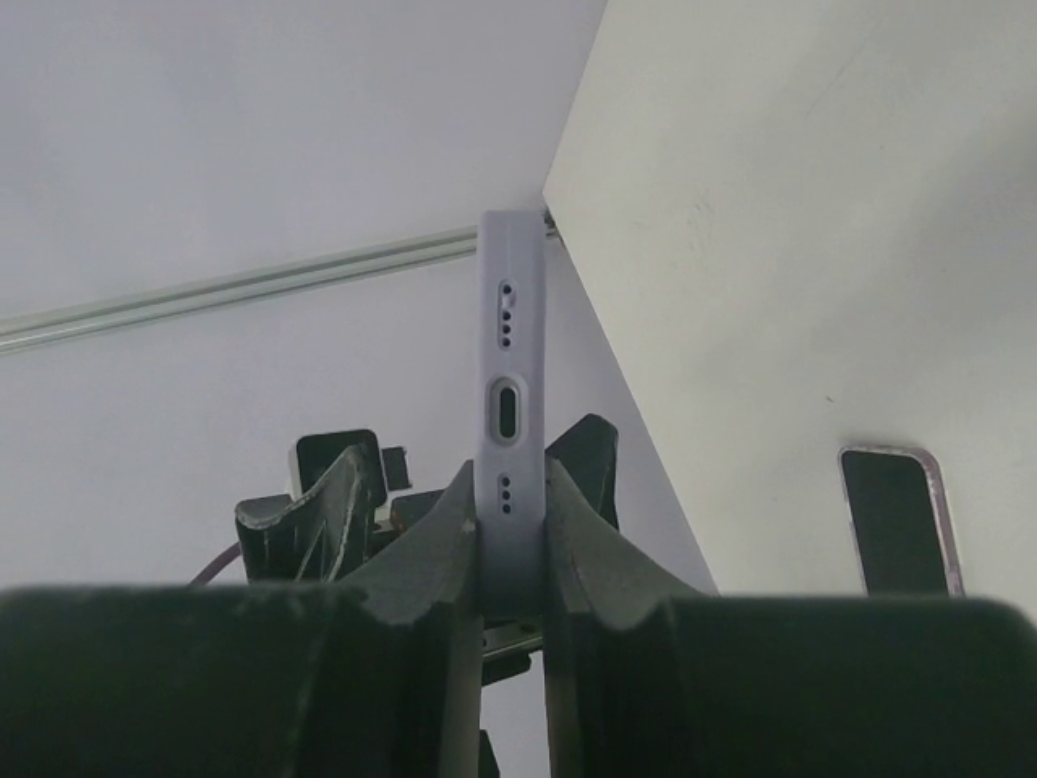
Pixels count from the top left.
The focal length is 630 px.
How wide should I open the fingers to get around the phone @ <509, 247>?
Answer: 1.1 cm
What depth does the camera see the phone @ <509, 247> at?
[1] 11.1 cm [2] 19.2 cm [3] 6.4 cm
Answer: [1]
